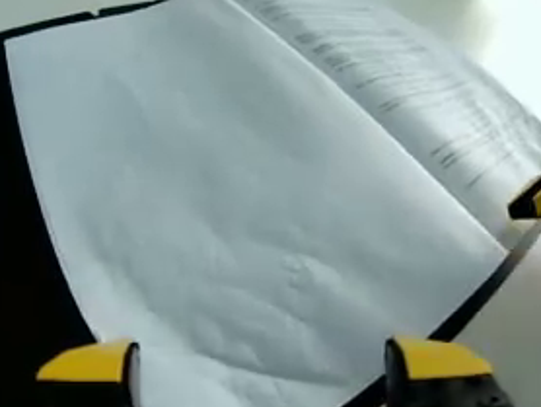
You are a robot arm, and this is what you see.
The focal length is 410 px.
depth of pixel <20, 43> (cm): 23.5
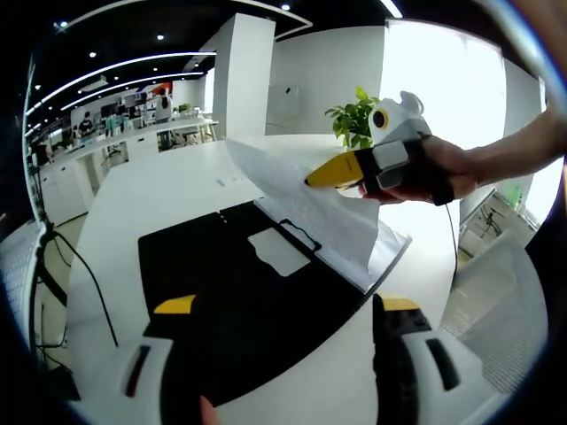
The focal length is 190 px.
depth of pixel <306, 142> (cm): 108.4
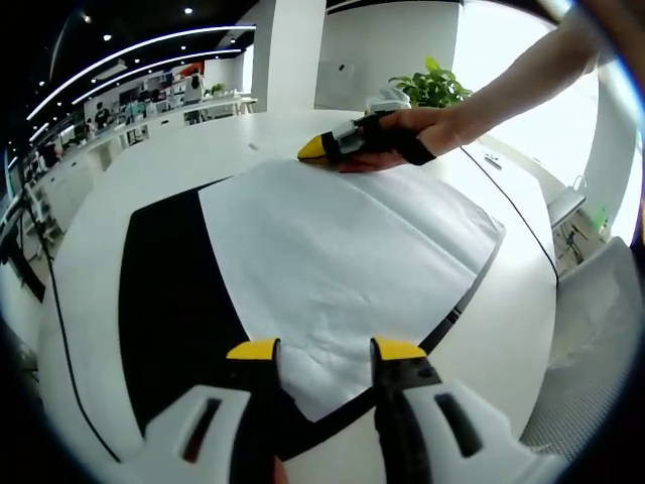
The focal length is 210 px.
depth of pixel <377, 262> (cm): 17.8
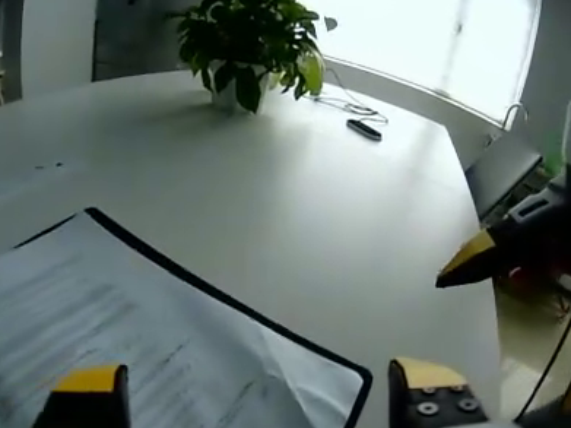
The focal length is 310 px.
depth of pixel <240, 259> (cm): 28.3
